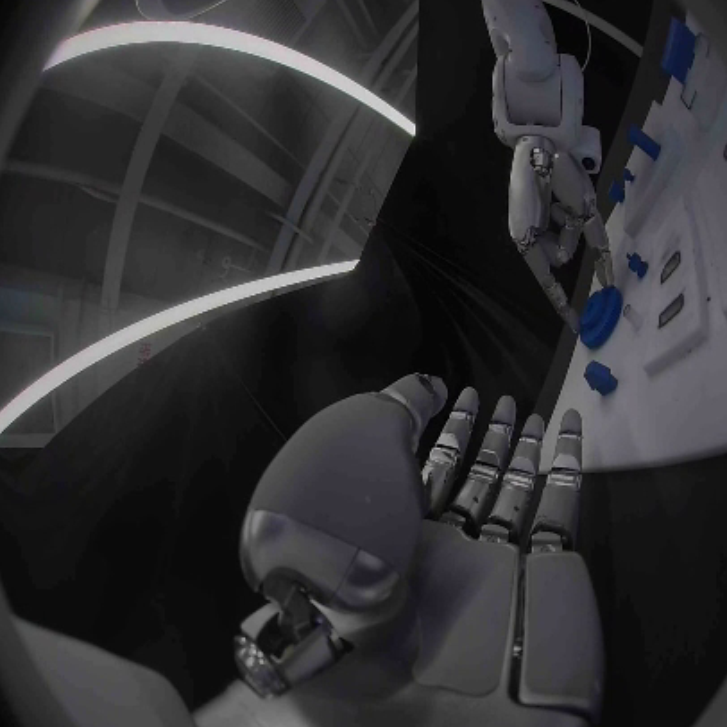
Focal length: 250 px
What depth does the camera see the surface at (255, 163) at? I need it in metres. Round it. Tell me briefly.
About 1.8 meters.

Could you estimate how far the surface at (226, 185) is from the camera? I need it in metres. Round it. Answer in a sentence.
The depth is 1.8 meters.

Tell me the distance from the viewpoint to the surface at (228, 187). I need it in metres. Round it. Answer in a sentence.
I'd say 1.8 meters.

depth of the surface at (206, 206)
I need it in metres. Round it. Answer in a sentence.
It's about 1.7 meters away.

